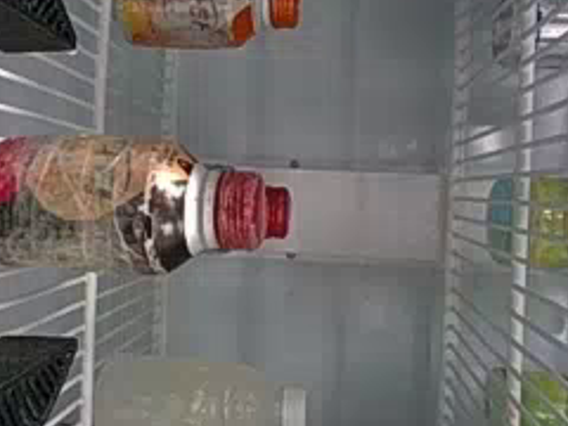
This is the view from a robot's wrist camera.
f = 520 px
* **point 368,81 depth (cm):** 50.4
* **point 415,34 depth (from camera) (cm):** 49.6
* **direct distance point 460,226–point 415,34 (cm):** 19.0
* **lens-to-point 53,197 distance (cm):** 22.2
* **depth to point 460,226 (cm):** 46.7
